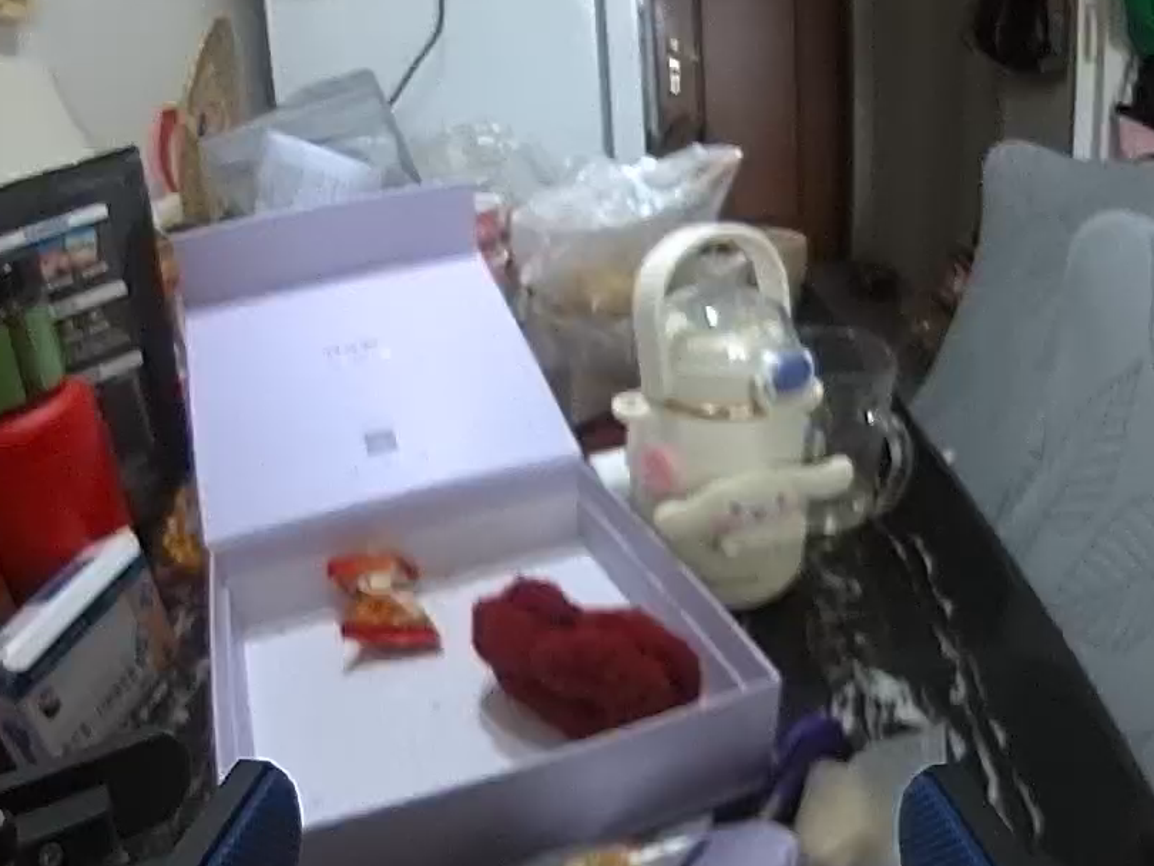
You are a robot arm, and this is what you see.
Moving the cream kettle-shaped bottle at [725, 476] toward the lavender box at [369, 393]: is that a move to the left or to the right in this view? left
Is the cream kettle-shaped bottle wider than 7in across? Reply YES or NO. NO
